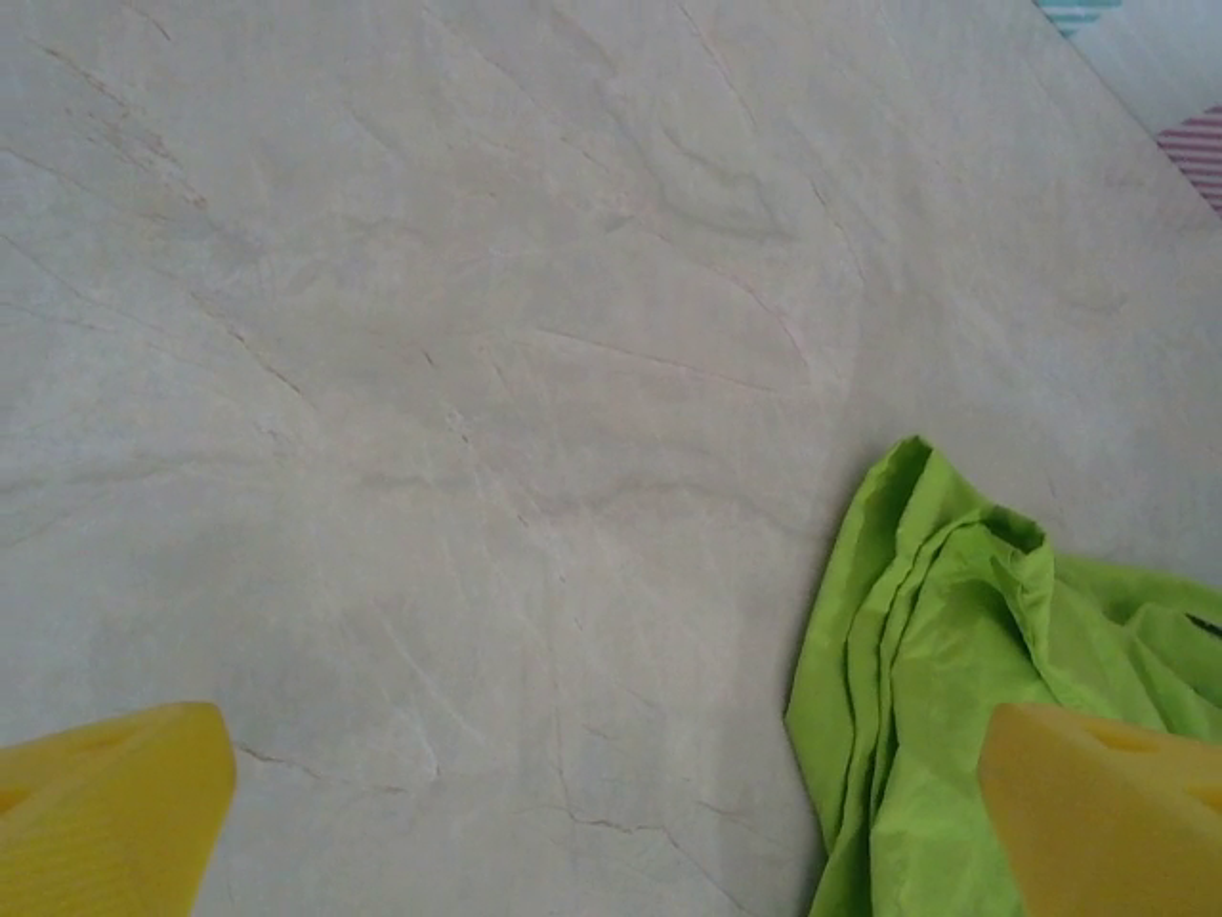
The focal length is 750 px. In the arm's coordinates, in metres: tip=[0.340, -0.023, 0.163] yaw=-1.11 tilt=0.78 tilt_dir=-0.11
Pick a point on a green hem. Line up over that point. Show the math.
Green hem: pixel (936, 631)
Spot straight below the gripper: (370, 662)
Error right in the image ≈ 0.216 m
Error up in the image ≈ 0.004 m
Image right, in the arm's axes = (cos(yaw), sin(yaw)) = (cos(-1.11), sin(-1.11)) = (0.445, -0.896)
Image up, in the arm's axes = (-sin(yaw), cos(yaw)) = (0.896, 0.445)
Move = error right * image right + error up * image up = 0.216 * (0.445, -0.896) + 0.004 * (0.896, 0.445) = (0.100, -0.192) m
New position = tip + move = (0.340, -0.023) + (0.100, -0.192) = (0.440, -0.215) m
Length of the move = sqrt(0.100^2 + (-0.192)^2) = 0.216 m
Lined up before moving (within 0.02 m)? 0.216 >= 0.02, so no
